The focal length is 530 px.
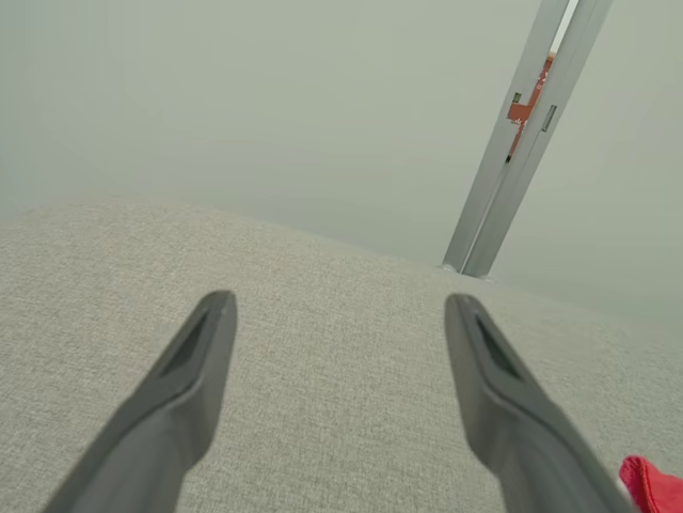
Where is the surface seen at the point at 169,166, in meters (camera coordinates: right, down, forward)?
(-0.265, -0.139, 0.793)

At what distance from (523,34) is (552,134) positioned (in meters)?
0.14

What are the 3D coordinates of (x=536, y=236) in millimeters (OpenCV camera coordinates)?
(288, -29, 785)

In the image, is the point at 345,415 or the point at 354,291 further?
the point at 354,291

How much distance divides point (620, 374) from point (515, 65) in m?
0.45

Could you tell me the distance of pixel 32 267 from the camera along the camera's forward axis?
0.34 meters

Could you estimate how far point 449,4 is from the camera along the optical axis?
0.67 meters

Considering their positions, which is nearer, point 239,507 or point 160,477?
point 160,477

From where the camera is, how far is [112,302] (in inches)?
12.63

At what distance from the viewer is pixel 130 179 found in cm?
80.6

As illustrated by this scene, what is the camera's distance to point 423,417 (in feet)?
0.95

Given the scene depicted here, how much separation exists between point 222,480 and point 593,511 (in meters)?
0.20

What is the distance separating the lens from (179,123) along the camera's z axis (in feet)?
2.51

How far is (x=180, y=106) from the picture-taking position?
0.76 metres

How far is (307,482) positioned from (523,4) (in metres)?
0.64

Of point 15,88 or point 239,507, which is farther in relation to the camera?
point 15,88

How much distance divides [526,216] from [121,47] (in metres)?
0.63

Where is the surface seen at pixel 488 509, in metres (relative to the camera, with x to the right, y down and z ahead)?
(0.071, 0.122, 0.247)

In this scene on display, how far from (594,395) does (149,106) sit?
68.4 cm

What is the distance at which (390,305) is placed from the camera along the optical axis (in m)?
0.39

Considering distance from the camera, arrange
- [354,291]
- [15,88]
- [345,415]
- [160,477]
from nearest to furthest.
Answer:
[160,477] → [345,415] → [354,291] → [15,88]

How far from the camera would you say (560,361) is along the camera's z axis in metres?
0.38

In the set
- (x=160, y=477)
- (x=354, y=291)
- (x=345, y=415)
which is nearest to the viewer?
(x=160, y=477)
